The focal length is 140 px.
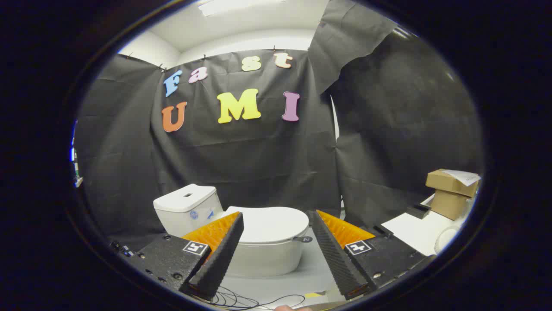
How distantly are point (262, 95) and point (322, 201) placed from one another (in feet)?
4.138

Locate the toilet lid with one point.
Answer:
[269,222]

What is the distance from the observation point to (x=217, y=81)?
3.619ft

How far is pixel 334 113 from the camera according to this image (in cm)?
109.5

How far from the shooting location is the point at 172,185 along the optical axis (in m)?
1.142

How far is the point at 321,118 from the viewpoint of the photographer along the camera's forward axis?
3.746ft

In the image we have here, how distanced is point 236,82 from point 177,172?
1.217 meters

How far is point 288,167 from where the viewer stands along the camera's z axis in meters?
1.300

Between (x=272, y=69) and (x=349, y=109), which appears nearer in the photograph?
(x=349, y=109)

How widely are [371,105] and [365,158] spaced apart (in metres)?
0.384

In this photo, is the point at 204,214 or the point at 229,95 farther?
the point at 229,95

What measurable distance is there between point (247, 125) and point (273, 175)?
0.577 m

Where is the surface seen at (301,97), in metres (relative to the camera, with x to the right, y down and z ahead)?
(0.202, -0.655, 1.196)

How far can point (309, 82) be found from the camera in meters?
1.152

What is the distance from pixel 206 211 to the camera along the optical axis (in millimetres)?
565

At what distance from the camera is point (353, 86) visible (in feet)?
2.302

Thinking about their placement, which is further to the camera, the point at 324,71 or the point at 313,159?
the point at 313,159

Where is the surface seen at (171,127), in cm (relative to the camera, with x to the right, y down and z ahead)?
(-112.9, -35.9, 108.7)
